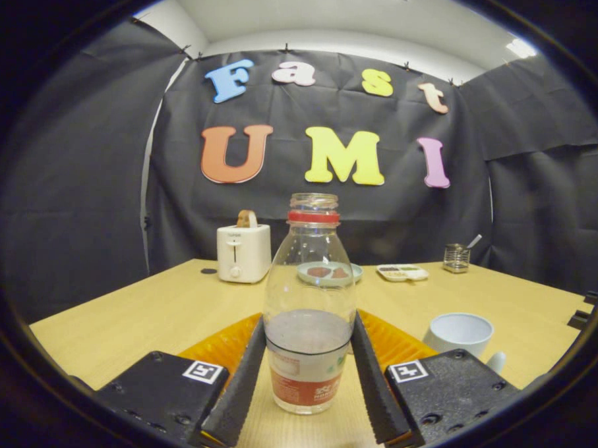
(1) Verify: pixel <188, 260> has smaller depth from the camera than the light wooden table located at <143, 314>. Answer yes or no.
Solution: No.
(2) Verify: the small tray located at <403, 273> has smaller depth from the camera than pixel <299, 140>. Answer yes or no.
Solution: Yes.
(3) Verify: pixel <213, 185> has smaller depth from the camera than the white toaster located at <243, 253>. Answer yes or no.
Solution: No.
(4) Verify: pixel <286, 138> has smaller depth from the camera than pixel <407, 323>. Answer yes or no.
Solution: No.
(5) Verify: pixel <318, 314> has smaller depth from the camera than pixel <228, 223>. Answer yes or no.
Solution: Yes.
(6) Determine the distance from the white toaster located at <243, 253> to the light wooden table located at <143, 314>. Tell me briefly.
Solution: I get 13.0in.
